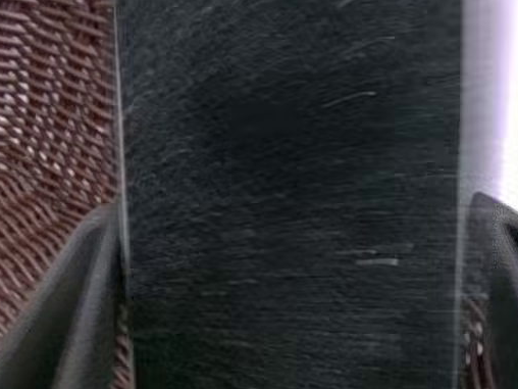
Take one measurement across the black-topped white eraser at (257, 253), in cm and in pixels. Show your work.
True size ≈ 4.7 cm
Opposite edges: (126, 255), (457, 250)
Apparent size = √((457 - 126)² + (255 - 250)²) = 331 px
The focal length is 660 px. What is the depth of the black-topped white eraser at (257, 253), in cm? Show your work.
Distance = focal length × true size / apparent size = 660 × 4.7 / 331 = 9.4 cm
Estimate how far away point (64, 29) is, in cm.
29.1
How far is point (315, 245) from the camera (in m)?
0.091
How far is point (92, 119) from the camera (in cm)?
29.6
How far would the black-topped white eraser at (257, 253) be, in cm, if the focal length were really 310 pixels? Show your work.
Distance = focal length × true size / apparent size = 310 × 4.7 / 331 = 4.4 cm
